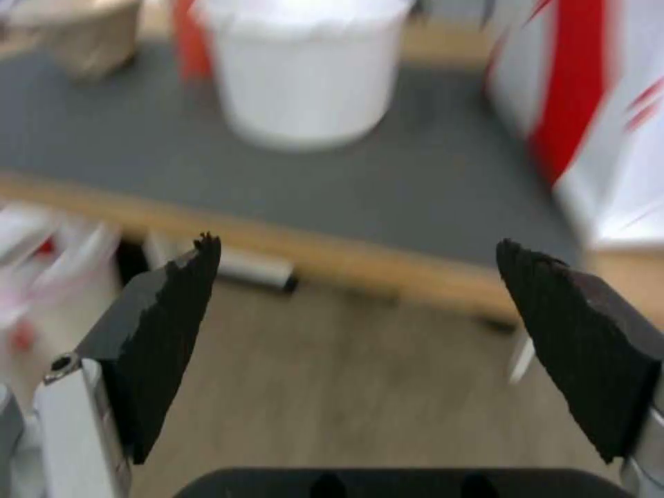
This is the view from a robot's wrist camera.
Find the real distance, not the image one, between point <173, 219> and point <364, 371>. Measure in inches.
It comes to 34.8 inches.
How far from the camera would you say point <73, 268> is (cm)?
94.1 centimeters, roughly.
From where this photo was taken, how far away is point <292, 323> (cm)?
Depth: 119.8 centimeters.
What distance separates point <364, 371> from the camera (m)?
Somewhere near 1.074 meters.
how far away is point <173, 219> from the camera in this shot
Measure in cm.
About 27.9 centimeters.
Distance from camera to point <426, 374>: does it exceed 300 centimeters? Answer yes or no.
No
